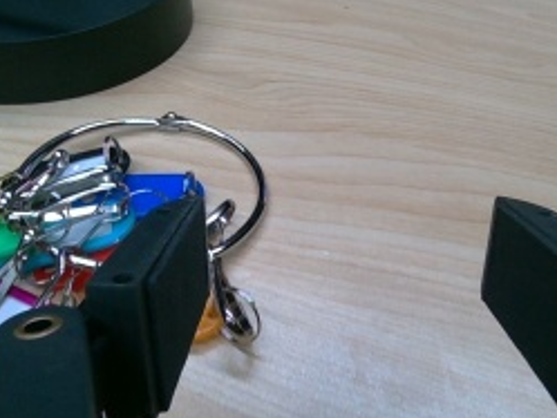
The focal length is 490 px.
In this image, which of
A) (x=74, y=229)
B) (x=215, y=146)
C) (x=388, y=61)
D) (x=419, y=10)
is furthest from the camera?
(x=419, y=10)

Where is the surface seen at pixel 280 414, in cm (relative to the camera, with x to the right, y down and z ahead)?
(0.1, 5.6, 13.2)

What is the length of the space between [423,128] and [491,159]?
3.3 cm

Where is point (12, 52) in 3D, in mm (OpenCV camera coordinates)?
(-109, -64, 206)

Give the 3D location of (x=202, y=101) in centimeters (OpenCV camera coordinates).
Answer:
(-3.5, -5.0, 22.8)

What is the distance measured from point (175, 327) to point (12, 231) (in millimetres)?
103

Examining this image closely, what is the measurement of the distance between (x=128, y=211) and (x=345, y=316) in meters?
0.080

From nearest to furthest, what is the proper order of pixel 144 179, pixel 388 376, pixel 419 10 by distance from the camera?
pixel 388 376 < pixel 144 179 < pixel 419 10

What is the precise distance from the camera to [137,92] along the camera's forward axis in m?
0.232

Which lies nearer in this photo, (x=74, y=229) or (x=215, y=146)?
(x=74, y=229)

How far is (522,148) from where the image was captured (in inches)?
8.27

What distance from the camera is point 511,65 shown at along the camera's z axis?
0.257 metres

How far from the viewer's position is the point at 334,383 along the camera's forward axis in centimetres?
13.8

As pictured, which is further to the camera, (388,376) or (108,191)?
(108,191)

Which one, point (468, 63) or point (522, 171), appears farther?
point (468, 63)

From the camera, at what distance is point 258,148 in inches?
8.13

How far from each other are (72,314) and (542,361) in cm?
7.5

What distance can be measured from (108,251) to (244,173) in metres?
0.061

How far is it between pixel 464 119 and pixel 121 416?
0.200 meters

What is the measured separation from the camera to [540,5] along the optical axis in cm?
30.9

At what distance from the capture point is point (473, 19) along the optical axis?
0.293 metres

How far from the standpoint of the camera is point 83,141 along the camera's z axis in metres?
0.208

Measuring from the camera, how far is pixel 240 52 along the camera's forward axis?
258 millimetres
